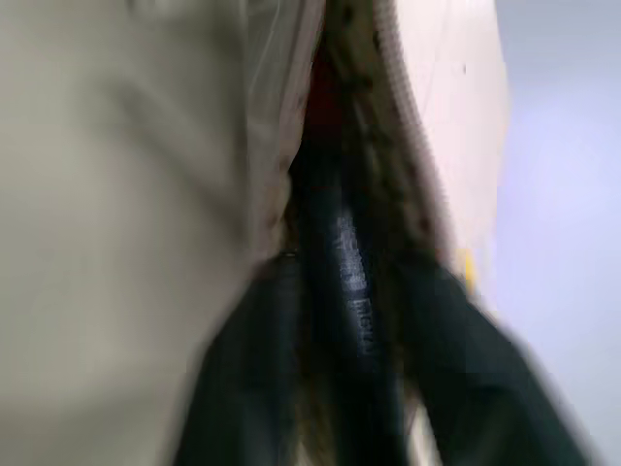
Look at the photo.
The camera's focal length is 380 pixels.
[INFO] point x=361, y=340 camera distance (centimeters): 9.0
[INFO] lens-to-point x=352, y=362 distance (centimeters): 8.9
[INFO] point x=344, y=360 observed depth (centimeters): 9.0
[INFO] closest between point x=369, y=319 and point x=199, y=380: point x=199, y=380
[INFO] lens-to-point x=428, y=298 distance (centimeters): 7.4
[INFO] point x=455, y=290 camera range (centimeters): 7.6
[INFO] point x=352, y=362 to point x=428, y=298 straight line (centimeters): 2.7
